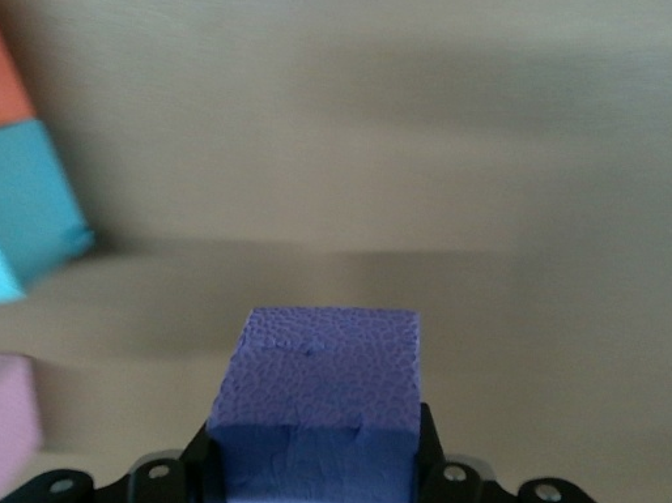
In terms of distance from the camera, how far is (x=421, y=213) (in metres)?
0.24

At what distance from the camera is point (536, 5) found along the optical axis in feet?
0.68

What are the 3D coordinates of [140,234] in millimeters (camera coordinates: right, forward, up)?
(-93, 246, 8)

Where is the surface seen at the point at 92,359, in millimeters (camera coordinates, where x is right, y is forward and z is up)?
(-130, 273, -58)

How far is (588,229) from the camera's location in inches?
9.75

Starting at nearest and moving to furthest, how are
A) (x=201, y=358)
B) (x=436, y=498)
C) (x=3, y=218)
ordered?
(x=436, y=498)
(x=3, y=218)
(x=201, y=358)

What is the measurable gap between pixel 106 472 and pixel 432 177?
255mm

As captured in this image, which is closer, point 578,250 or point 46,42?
point 46,42

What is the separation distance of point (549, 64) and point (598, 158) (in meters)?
0.05

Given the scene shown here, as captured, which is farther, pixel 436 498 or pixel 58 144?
pixel 58 144

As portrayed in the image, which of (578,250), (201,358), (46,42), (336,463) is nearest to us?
(336,463)

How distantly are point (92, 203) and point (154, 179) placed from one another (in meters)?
0.03

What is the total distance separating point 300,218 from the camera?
0.24m

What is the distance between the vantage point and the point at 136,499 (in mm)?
104

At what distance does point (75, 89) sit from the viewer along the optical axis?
0.722 ft

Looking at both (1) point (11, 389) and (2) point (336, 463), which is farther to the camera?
(1) point (11, 389)

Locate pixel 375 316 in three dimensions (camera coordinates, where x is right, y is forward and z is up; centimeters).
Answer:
(1.3, 16.6, -2.1)

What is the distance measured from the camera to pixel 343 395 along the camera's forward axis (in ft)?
0.44

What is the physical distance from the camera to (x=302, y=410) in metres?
0.13

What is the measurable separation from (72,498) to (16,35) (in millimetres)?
191

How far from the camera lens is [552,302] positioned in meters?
0.26

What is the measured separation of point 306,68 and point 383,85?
34 mm

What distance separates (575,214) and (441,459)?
16.8cm
